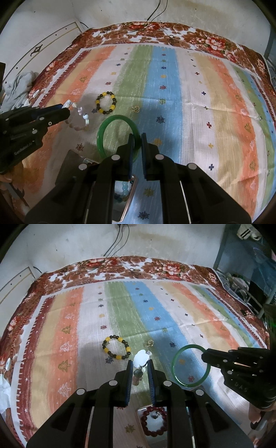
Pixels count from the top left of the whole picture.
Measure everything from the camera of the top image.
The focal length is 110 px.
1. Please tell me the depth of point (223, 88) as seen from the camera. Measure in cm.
Around 31.5 centimetres.
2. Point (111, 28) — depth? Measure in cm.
Approximately 74.4 centimetres.
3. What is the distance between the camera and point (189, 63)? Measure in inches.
16.2 inches or so.
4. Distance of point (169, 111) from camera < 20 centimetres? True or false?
False.
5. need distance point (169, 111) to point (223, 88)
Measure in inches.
Around 10.7 inches.
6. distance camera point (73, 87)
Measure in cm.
Somewhere near 37.5 centimetres.
